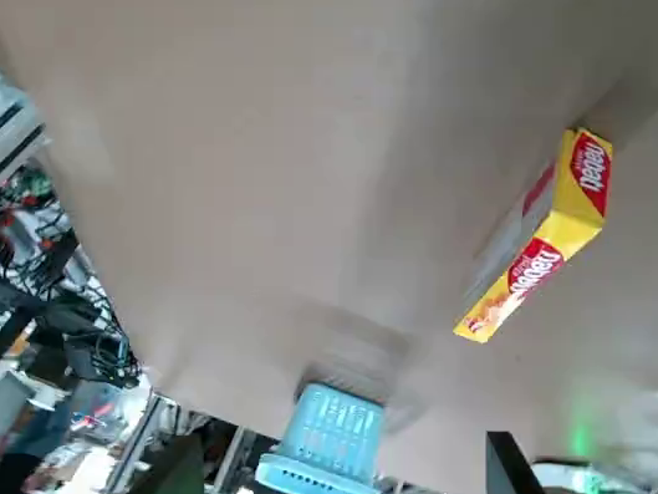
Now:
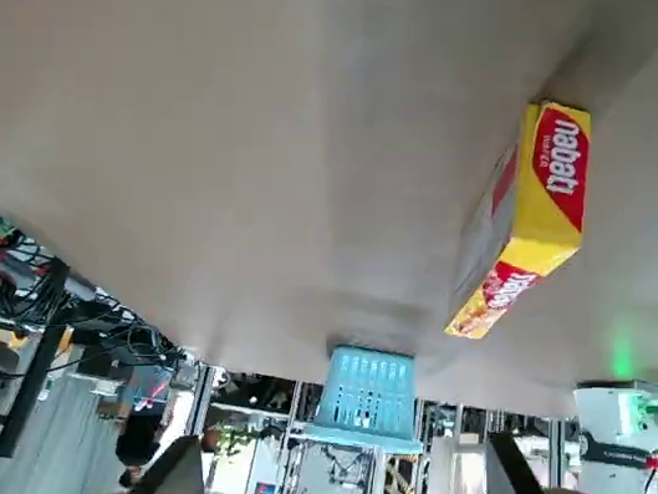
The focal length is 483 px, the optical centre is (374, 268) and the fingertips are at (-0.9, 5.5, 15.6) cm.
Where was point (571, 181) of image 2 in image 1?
[598, 183]
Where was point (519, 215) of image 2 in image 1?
[558, 197]
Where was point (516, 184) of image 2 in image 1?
[555, 179]
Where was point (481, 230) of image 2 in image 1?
[507, 234]
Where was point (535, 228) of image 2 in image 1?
[570, 207]
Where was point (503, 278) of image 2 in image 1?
[531, 256]
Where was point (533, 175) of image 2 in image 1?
[570, 173]
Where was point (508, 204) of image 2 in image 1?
[544, 197]
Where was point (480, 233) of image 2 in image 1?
[506, 236]
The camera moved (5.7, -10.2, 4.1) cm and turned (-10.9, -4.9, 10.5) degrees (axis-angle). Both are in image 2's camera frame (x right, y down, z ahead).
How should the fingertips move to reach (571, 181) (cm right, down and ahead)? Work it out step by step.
Match in image 1: (598, 183)
Lens distortion: small
Corrected for the turn = (598, 183) rotated by (10.9, 4.9, -10.5) degrees = (636, 29)
Parallax in y = 29 − 181 = -152 px
Pixels from centre = 29 − 268 = -239 px
Depth = (focal length × move down − pixels from centre × move ahead) / parallax = (483 × (-10.2) − (-239) × 4.1) / (-152) = (-4926.6 − (-979.9)) / (-152) = -3946.7 / (-152) = 26.0 cm
Right of the camera = (x − centre x) × depth / focal length = (571 − 374) × 26.0 / 483 = 10.6 cm
Down from the camera = (y − centre y) × depth / focal length = (181 − 268) × 26.0 / 483 = -4.7 cm
Offset = (right, down, depth) − fingertips = (10.6, -4.7, 26.0) − (-0.9, 5.5, 15.6) = (11.5, -10.2, 10.4) cm
Is that point where the fingertips would close? no
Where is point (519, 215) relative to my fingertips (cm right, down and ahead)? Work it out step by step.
Match in image 1: (558, 197)
Lens distortion: small
Corrected for the turn = (558, 197) rotated by (10.9, 4.9, -10.5) degrees = (592, 55)
Parallax in y = 55 − 215 = -160 px
Pixels from centre = 55 − 268 = -213 px
Depth = (focal length × move down − pixels from centre × move ahead) / parallax = (483 × (-10.2) − (-213) × 4.1) / (-160) = (-4926.6 − (-873.3)) / (-160) = -4053.3 / (-160) = 25.3 cm
Right of the camera = (x − centre x) × depth / focal length = (519 − 374) × 25.3 / 483 = 7.6 cm
Down from the camera = (y − centre y) × depth / focal length = (215 − 268) × 25.3 / 483 = -2.8 cm
Offset = (right, down, depth) − fingertips = (7.6, -2.8, 25.3) − (-0.9, 5.5, 15.6) = (8.5, -8.3, 9.7) cm
Is that point where the fingertips would close? no
